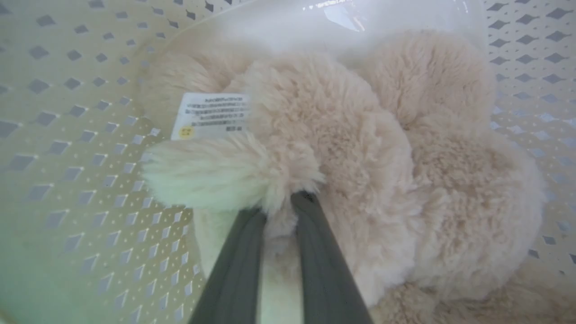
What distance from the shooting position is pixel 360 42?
0.164m

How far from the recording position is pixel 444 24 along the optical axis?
0.156m

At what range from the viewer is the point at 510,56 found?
14.4 cm

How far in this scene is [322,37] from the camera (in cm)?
16.3

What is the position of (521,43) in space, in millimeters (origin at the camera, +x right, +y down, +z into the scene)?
(157, -75, 136)

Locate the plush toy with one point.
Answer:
(360, 148)

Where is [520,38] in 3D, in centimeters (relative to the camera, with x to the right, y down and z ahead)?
(15.5, -7.9, 13.5)

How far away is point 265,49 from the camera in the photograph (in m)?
0.166

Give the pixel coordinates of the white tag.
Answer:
[212, 114]

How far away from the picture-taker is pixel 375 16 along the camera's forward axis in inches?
6.18

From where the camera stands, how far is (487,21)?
146mm

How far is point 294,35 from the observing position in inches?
6.38
